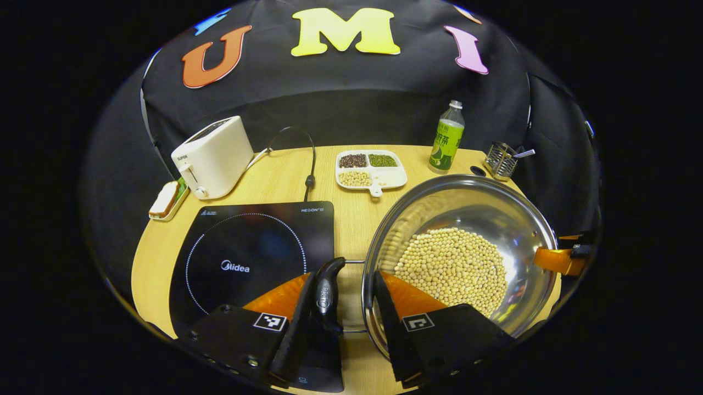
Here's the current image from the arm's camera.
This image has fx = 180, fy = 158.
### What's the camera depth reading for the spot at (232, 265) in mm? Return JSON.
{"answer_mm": 177}

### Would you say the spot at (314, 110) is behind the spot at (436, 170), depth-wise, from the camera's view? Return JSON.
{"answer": true}

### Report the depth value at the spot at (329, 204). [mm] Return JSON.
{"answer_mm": 265}

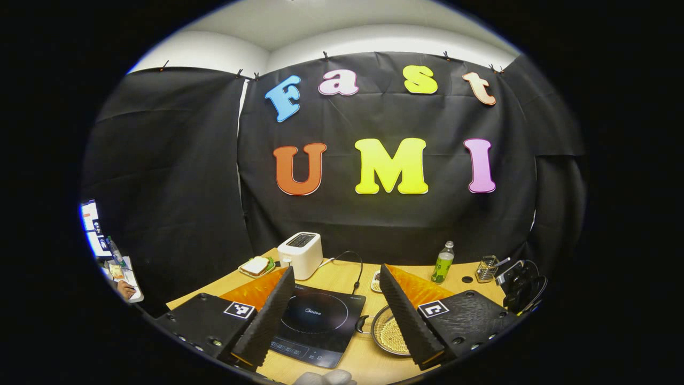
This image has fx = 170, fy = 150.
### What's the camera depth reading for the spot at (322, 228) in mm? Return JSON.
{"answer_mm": 841}

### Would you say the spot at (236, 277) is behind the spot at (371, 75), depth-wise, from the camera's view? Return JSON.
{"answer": false}

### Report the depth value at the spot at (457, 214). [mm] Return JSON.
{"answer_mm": 660}

